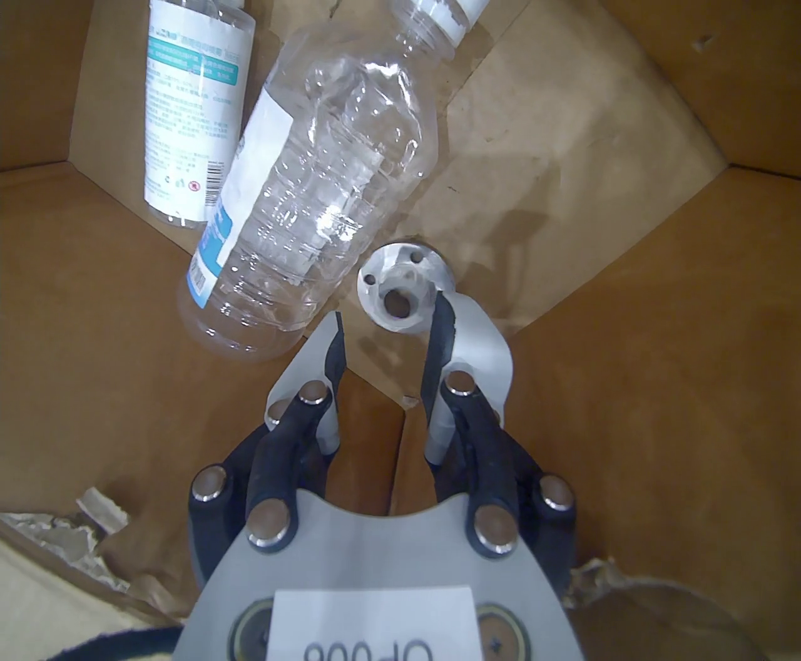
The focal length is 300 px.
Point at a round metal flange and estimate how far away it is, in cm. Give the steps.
Position in the image: (402, 278)
Edges: (378, 323), (429, 247)
Apparent span = sqrt((429 - 378)^2 + (323 - 247)^2) = 92 px
True span: about 5.2 cm
Depth = focal length * true span / apparent span = 300 * 5.2 / 92 = 17.0 cm
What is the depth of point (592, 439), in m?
0.097
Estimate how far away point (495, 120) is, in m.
0.128
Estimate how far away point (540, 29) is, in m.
0.107
